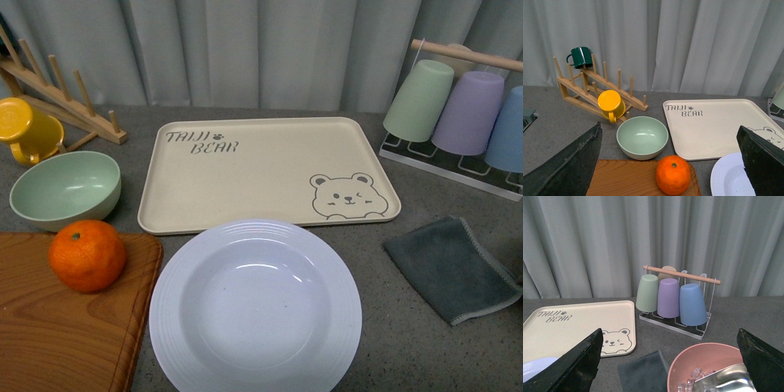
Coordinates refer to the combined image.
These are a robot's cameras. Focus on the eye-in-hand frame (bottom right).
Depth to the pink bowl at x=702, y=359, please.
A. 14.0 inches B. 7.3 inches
A
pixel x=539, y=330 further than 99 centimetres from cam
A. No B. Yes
A
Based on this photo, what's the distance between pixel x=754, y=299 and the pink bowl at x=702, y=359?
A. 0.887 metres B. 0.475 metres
B
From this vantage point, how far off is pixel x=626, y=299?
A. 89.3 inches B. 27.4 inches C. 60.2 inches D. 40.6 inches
B
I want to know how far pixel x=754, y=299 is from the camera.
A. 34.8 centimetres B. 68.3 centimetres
B
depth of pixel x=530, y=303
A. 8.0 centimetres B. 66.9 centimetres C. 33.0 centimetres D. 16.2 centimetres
B
